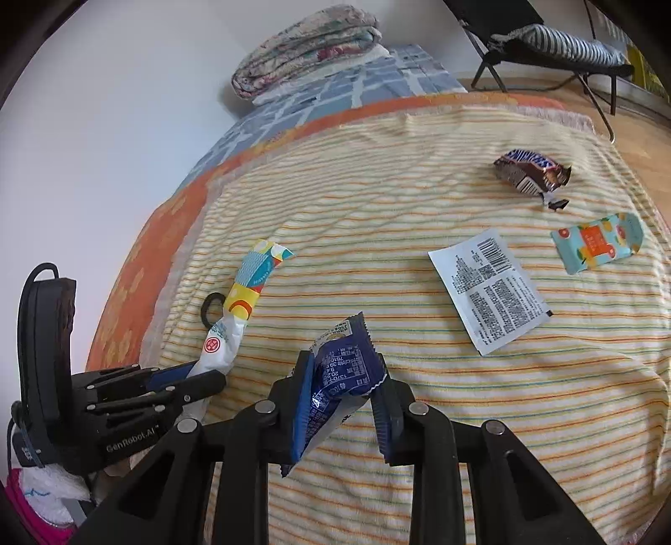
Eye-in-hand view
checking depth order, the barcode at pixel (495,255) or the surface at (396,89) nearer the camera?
The barcode at pixel (495,255).
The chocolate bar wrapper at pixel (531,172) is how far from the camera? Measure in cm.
14.9 centimetres.
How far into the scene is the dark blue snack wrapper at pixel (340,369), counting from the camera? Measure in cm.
10.2 centimetres.
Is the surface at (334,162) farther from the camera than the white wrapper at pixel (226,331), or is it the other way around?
The surface at (334,162).
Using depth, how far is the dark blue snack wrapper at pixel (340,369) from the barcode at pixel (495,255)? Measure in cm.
13.4 centimetres.
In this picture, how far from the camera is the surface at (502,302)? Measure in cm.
13.8 centimetres.
